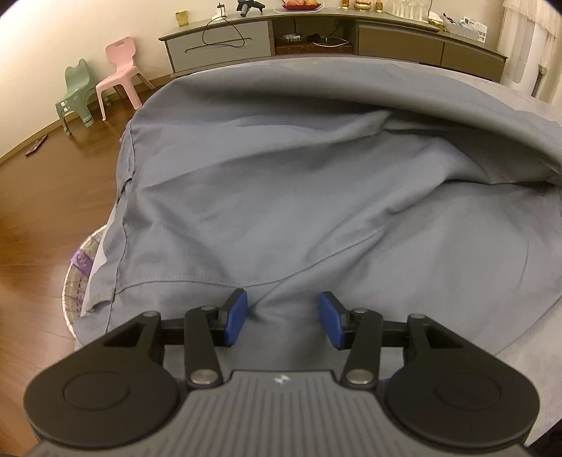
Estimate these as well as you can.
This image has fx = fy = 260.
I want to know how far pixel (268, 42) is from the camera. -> In camera coordinates, pixel (268, 42) has a depth of 111.2 cm.
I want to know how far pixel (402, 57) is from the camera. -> In camera coordinates, pixel (402, 57) has a depth of 114.1 cm.
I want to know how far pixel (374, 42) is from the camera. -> In camera coordinates, pixel (374, 42) has a depth of 108.5 cm.
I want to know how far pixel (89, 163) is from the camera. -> In camera coordinates, pixel (89, 163) has a depth of 108.8 cm.
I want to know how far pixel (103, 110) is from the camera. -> In camera coordinates, pixel (103, 110) has a depth of 129.8 cm.
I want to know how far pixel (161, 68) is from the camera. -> In camera coordinates, pixel (161, 68) has a depth of 141.3 cm.
